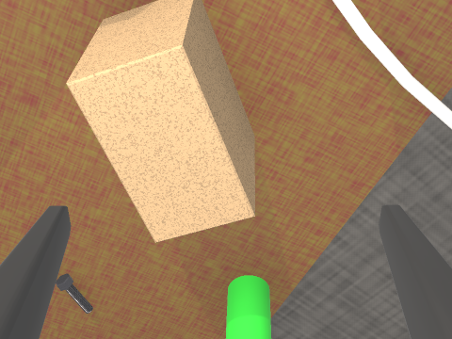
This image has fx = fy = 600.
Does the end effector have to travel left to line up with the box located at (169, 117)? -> yes
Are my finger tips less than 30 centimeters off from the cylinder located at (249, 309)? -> yes
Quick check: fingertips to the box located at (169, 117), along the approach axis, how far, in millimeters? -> approx. 113 millimeters
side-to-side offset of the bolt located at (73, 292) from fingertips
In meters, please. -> 0.100 meters to the left
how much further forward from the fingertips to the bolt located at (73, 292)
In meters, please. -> approx. 0.184 meters
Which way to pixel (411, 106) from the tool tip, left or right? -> right
